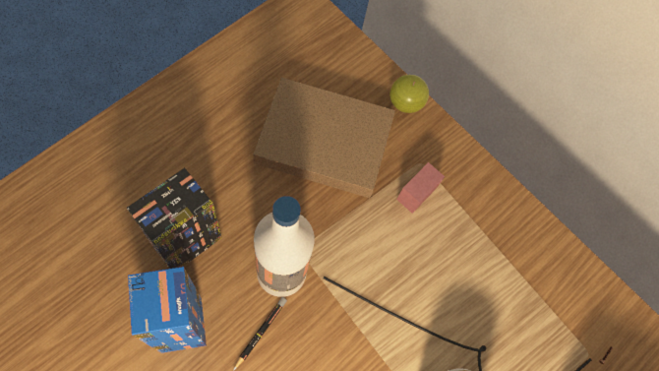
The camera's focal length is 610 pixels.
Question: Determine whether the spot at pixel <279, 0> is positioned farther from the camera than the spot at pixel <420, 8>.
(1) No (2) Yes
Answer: (1) No

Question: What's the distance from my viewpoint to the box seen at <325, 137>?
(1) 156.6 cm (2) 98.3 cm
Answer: (2) 98.3 cm

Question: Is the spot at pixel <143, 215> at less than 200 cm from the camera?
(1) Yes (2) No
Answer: (1) Yes

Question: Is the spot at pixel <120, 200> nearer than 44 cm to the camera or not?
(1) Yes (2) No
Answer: (2) No

